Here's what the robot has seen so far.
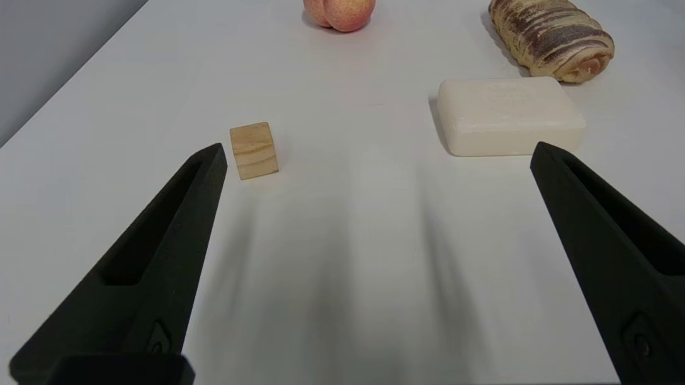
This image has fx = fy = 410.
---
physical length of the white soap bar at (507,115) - 91 mm.
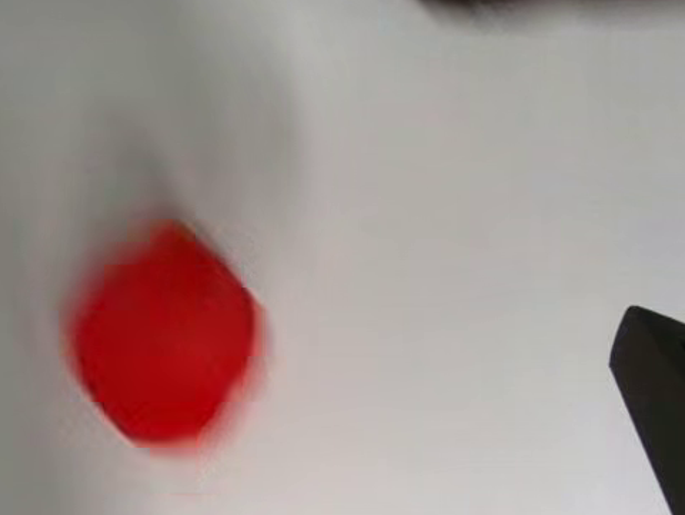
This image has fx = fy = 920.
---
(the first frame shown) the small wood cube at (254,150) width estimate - 25 mm.
